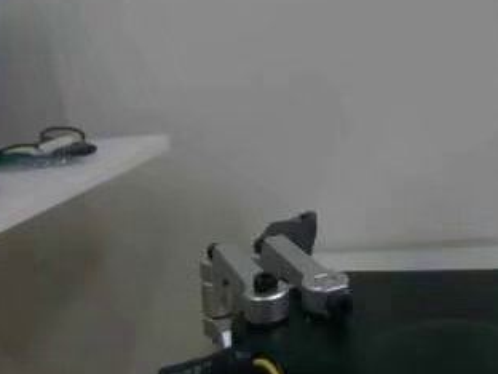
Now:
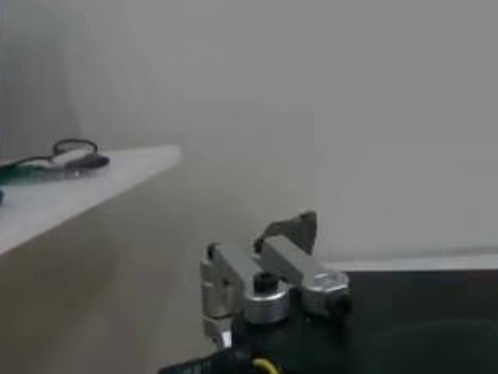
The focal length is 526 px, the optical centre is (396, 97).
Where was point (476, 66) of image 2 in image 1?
[466, 58]
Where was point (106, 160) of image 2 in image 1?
[93, 148]
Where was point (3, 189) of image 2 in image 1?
out of view
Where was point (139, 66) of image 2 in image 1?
[128, 54]
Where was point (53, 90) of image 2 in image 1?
[41, 77]
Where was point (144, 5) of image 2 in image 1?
out of view
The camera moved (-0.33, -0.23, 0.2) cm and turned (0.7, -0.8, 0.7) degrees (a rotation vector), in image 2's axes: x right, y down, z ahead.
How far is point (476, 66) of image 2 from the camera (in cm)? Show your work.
Match in image 1: (466, 58)
Lens distortion: small
With the camera's turn undone = (466, 58) rotated by (-0.7, 0.8, -0.7) degrees = (473, 63)
Disparity in x = 473 - 476 = -3 px, too small to triangulate
Estimated depth ≈ 70.3 cm
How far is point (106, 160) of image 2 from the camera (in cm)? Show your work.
Match in image 1: (93, 148)
Lens distortion: small
With the camera's turn undone = (93, 148) rotated by (-0.7, 0.8, -0.7) degrees = (103, 158)
Disparity in x = 103 - 106 = -3 px, too small to triangulate
Estimated depth ≈ 61.5 cm
